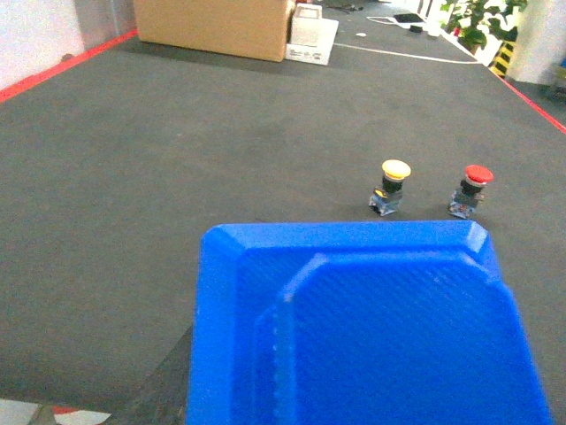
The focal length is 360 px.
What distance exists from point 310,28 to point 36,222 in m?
0.960

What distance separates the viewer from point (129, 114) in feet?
2.392

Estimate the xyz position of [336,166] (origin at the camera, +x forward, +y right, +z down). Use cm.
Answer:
(65.2, 8.3, -9.9)

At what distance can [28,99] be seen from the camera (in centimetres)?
73.3

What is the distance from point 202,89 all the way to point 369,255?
902 mm

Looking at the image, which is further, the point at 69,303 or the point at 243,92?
the point at 243,92

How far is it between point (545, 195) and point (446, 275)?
0.741 m

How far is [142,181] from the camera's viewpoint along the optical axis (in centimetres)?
55.4

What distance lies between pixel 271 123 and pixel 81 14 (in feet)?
2.246

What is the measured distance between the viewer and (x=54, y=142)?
61.3 cm

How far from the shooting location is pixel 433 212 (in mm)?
566

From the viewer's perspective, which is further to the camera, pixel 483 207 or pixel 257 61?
pixel 257 61

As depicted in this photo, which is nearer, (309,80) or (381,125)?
(381,125)

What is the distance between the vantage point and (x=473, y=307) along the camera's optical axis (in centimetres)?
6.7

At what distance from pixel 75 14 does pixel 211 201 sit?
0.822m

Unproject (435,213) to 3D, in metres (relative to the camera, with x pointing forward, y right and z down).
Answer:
(0.564, 0.229, -0.012)

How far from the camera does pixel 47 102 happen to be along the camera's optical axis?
0.735 m

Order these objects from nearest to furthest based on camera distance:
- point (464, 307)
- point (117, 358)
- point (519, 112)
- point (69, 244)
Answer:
point (464, 307) < point (117, 358) < point (69, 244) < point (519, 112)

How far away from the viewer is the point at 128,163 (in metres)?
0.589

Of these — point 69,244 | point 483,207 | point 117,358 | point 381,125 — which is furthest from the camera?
point 381,125

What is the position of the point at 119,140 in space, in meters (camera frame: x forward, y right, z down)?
(0.646, -0.310, -0.147)

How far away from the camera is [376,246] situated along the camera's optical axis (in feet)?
0.255

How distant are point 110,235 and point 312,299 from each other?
458mm
